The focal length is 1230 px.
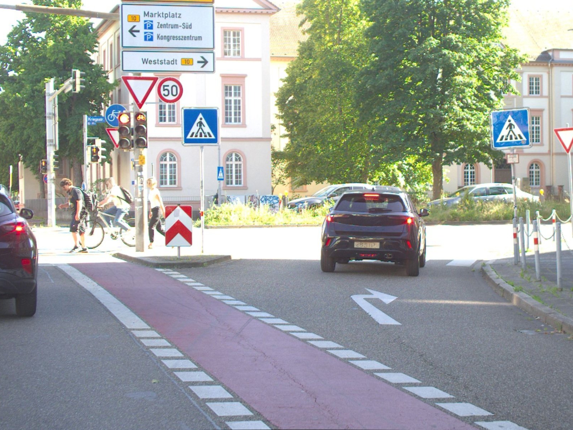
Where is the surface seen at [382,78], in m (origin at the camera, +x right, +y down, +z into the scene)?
(5.35, -7.55, 68.41)

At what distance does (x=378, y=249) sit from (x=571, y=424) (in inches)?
504

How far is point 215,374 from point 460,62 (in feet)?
188

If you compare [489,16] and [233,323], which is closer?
[233,323]

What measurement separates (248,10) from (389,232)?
5534 centimetres

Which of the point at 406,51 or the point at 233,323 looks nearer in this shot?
the point at 233,323

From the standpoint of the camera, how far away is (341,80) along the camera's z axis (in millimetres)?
73284

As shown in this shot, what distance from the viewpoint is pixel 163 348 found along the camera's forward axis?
11.6 metres

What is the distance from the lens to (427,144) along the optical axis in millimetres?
66674

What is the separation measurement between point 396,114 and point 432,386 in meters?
58.4

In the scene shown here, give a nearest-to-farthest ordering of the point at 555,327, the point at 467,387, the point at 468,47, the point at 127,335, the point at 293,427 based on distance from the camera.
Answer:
the point at 293,427 < the point at 467,387 < the point at 127,335 < the point at 555,327 < the point at 468,47

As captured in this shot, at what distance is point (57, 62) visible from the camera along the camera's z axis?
7332cm

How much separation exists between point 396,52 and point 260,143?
1122 centimetres

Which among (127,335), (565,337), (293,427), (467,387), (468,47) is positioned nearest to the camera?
(293,427)

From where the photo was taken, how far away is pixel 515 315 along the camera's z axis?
1591cm

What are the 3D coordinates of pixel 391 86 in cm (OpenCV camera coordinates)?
(590, -719, 6905)

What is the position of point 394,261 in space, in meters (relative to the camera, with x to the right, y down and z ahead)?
(1.91, 0.82, 21.82)

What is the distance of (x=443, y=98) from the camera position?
2640 inches

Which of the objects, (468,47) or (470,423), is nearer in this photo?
(470,423)

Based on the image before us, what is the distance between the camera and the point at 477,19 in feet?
231

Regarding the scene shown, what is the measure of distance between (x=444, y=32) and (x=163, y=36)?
45.1m

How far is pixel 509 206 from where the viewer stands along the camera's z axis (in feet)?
158

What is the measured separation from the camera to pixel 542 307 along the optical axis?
15925 mm
